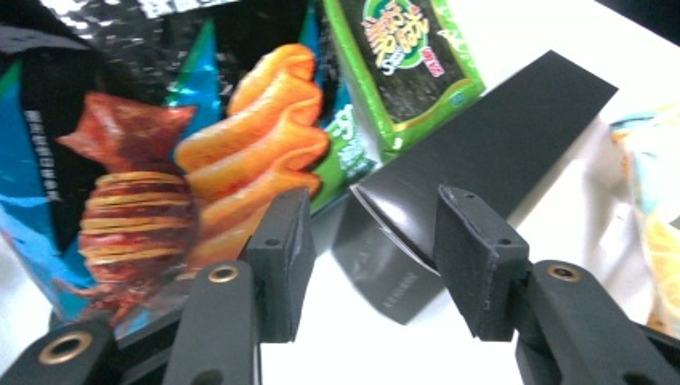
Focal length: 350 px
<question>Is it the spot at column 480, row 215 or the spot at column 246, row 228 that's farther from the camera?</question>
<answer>the spot at column 246, row 228</answer>
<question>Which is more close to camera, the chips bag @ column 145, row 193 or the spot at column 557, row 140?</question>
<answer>the chips bag @ column 145, row 193</answer>
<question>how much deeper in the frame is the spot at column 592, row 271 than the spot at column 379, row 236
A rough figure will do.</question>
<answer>0.07 m</answer>
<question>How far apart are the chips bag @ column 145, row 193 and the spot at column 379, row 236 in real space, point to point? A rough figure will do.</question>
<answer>0.08 m</answer>
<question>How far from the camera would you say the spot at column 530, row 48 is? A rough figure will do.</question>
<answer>0.34 m</answer>
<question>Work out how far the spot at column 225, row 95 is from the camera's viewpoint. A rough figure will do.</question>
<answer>0.10 m</answer>
